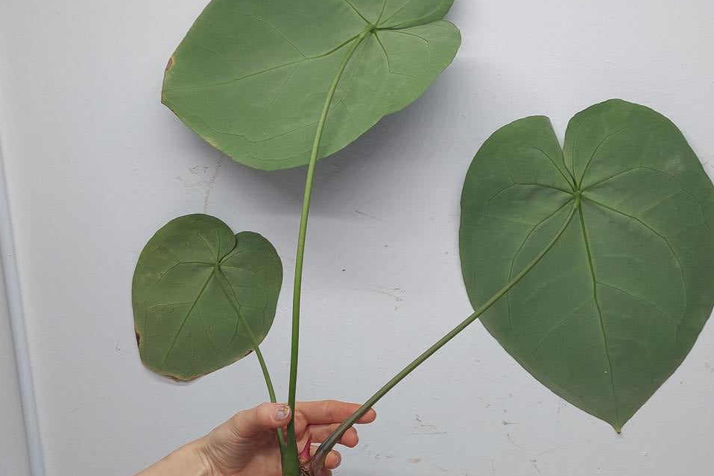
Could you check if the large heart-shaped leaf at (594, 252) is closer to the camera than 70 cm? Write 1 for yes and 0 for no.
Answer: 0
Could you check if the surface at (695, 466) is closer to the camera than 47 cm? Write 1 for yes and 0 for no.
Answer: 0
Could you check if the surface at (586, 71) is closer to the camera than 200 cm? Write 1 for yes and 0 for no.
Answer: 1
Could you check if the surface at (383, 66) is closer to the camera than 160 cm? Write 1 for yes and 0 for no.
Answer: 1
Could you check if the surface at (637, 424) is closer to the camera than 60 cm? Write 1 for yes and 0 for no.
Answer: 0
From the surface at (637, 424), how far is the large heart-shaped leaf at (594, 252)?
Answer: approx 0.171 m
